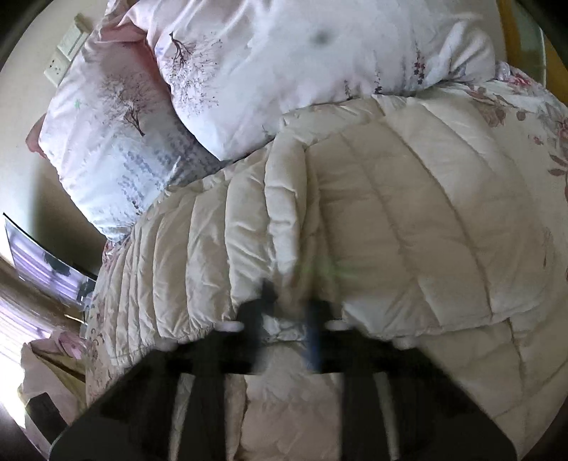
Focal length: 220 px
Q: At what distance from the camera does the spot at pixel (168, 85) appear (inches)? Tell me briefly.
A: The distance between the lens and the spot at pixel (168, 85) is 9.7in.
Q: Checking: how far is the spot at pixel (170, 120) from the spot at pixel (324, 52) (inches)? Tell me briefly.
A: The spot at pixel (170, 120) and the spot at pixel (324, 52) sit about 9.4in from each other.
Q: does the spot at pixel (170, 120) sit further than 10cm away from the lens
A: Yes
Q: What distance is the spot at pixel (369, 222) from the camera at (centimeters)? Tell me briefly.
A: In camera coordinates, the spot at pixel (369, 222) has a depth of 12.8cm.
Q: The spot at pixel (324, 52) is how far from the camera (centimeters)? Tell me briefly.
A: Relative to the camera, the spot at pixel (324, 52) sits at a depth of 16.9cm.
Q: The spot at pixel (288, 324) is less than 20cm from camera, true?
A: Yes
